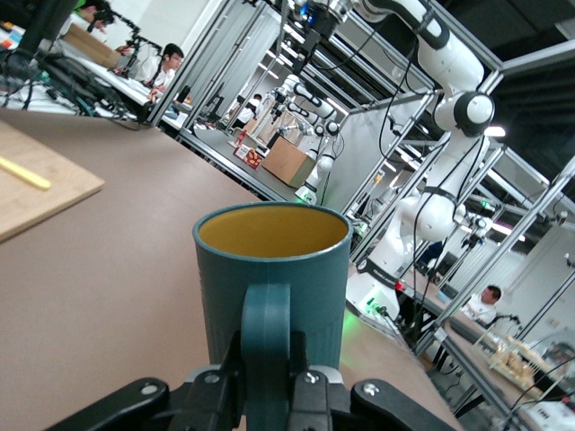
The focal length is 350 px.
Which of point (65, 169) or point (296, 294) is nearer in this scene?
point (296, 294)

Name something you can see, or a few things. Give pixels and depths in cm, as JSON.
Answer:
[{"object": "teal cup", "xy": [272, 283], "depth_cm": 13.8}]

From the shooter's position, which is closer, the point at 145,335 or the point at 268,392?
the point at 268,392

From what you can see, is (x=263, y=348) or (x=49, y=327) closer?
(x=263, y=348)

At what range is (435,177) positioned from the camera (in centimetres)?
101.7

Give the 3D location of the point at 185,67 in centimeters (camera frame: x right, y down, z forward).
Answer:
(-45.4, -65.7, 150.1)

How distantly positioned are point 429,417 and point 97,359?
0.335 meters

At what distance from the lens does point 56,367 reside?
299 mm

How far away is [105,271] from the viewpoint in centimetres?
45.8

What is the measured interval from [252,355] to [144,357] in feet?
0.996

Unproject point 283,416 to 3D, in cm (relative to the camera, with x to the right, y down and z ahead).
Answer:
(-0.3, 7.5, 13.2)

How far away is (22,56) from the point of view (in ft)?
3.078

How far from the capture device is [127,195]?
2.382 feet

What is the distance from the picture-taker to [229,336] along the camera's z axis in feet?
0.501

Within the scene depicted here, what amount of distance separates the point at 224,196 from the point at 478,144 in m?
0.844

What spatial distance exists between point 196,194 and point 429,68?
31.08 inches

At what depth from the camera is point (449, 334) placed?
178.5 cm

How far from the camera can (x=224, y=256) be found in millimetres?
140
